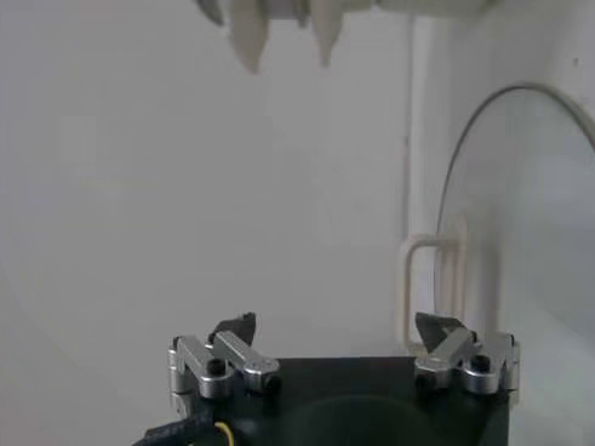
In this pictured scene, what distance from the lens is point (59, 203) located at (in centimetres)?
65.4

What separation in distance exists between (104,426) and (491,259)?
27.28 inches

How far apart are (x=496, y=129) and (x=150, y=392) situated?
655 millimetres

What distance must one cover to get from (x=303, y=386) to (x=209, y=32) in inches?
23.49

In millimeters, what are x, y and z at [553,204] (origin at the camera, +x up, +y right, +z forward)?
(11, 144, 217)

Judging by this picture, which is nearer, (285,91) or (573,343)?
(573,343)

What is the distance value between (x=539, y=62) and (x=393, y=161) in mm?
377

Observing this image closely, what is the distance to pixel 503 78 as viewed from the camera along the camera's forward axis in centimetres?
28.5

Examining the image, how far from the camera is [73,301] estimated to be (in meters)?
0.67

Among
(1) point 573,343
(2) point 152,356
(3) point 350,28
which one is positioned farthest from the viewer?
(2) point 152,356

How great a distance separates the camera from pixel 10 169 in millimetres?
653

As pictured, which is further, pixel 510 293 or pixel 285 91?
pixel 285 91

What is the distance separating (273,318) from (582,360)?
50.5 cm

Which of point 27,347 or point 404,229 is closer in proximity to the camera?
point 404,229

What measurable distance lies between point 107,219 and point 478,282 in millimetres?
567

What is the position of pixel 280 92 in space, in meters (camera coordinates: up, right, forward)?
(0.200, -0.025, 0.616)

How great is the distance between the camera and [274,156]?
626mm

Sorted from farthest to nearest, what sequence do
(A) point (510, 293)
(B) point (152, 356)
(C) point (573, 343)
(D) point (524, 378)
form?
(B) point (152, 356) → (A) point (510, 293) → (D) point (524, 378) → (C) point (573, 343)

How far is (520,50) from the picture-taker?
26.1cm

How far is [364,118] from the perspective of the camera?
2.003ft

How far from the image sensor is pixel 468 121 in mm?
346

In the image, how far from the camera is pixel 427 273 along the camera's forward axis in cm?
48.1

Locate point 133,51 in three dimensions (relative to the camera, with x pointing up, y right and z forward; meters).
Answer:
(0.264, -0.251, 0.623)
